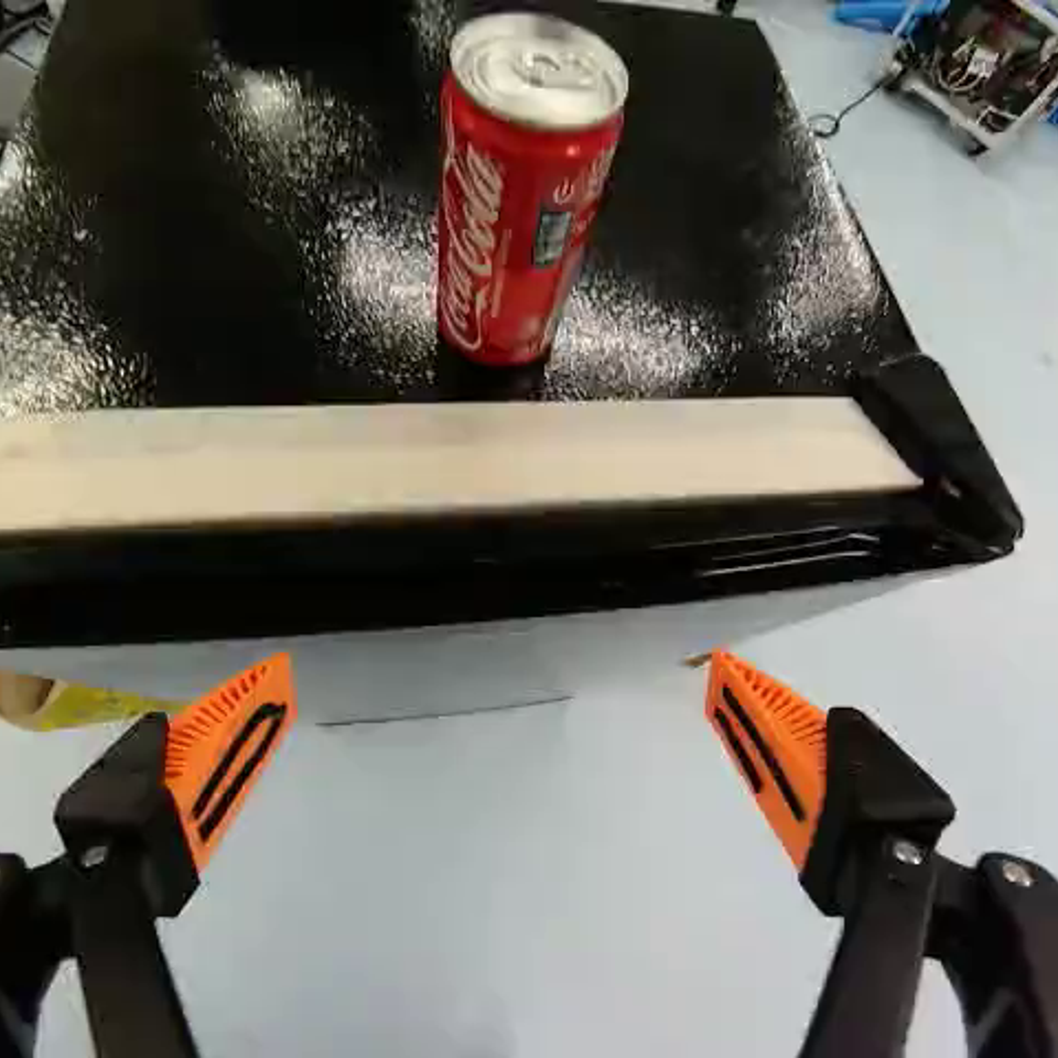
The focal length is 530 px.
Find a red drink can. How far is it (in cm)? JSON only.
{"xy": [530, 210], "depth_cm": 17.2}
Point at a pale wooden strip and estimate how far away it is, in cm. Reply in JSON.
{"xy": [411, 468], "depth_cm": 22.0}
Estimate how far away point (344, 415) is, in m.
0.225
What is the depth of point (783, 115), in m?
0.346
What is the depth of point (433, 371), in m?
0.242
